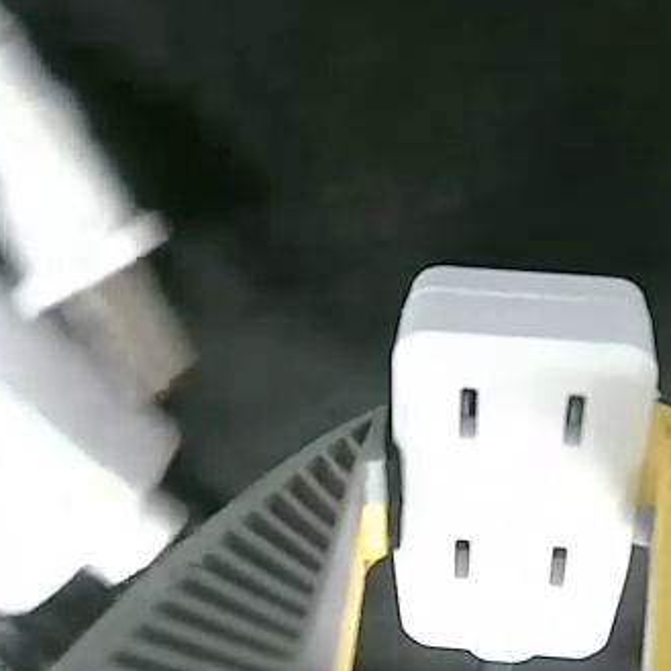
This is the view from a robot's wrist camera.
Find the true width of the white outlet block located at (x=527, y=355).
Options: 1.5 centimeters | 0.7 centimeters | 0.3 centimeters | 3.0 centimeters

3.0 centimeters

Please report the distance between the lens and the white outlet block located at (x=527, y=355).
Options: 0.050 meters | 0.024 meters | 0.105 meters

0.105 meters

